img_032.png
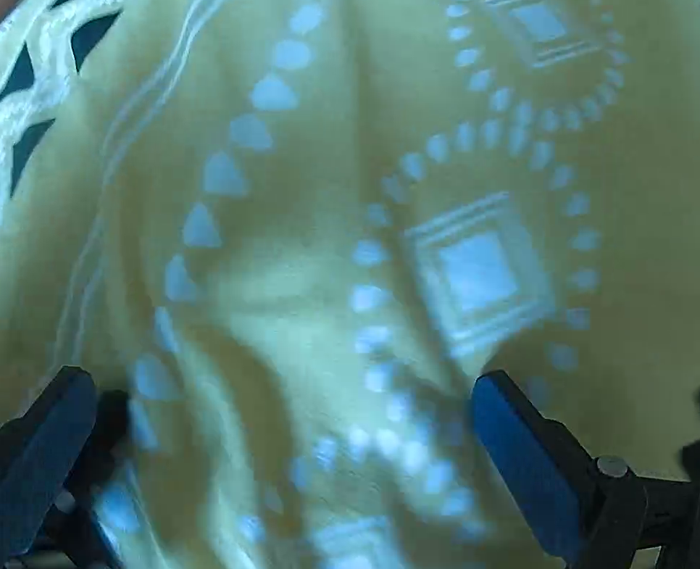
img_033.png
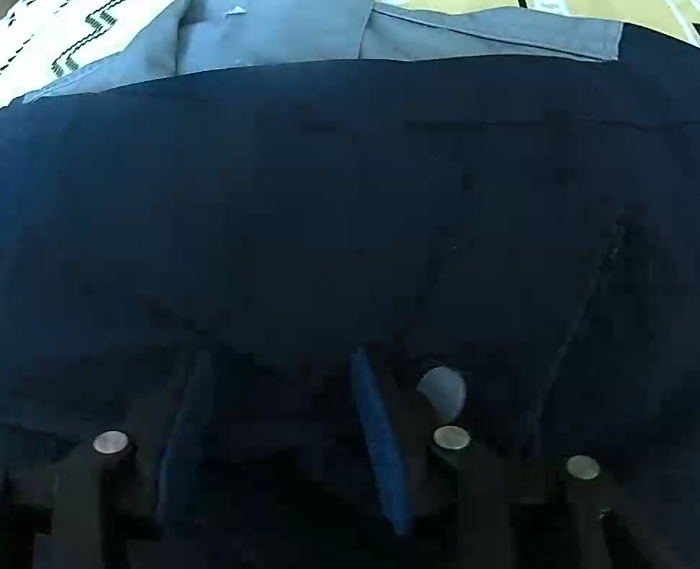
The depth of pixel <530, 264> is 13.1cm.
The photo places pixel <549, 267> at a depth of 13.0cm.
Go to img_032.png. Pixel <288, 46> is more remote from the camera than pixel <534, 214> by 3.2cm.
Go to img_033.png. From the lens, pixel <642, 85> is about 15.2cm away.
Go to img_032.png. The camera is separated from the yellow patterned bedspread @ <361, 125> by 16.1cm.
